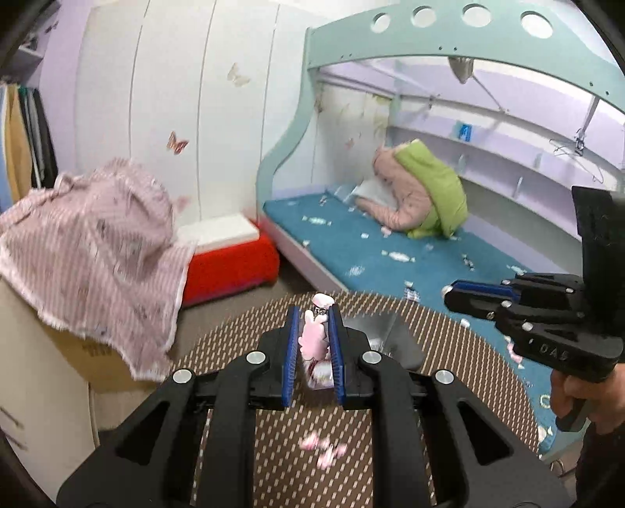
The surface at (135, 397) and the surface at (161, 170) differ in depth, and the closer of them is the surface at (135, 397).
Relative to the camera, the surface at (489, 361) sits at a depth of 0.30m.
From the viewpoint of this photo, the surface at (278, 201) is 1.56m away.
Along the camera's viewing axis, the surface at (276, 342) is 0.09m out.
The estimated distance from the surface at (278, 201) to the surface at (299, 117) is 0.58m.
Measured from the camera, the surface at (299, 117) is 1.36m away.
